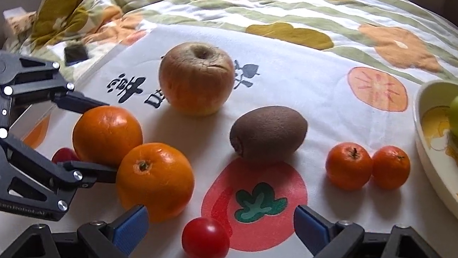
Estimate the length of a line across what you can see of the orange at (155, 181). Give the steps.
Physical span ≈ 5.6 cm
Opposite edges: (121, 164), (190, 199)
Span in the image = √((190 − 121)² + (199 − 164)²) = 77 px
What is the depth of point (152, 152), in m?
0.18
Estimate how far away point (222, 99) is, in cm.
23.8
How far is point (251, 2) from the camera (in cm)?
87.2
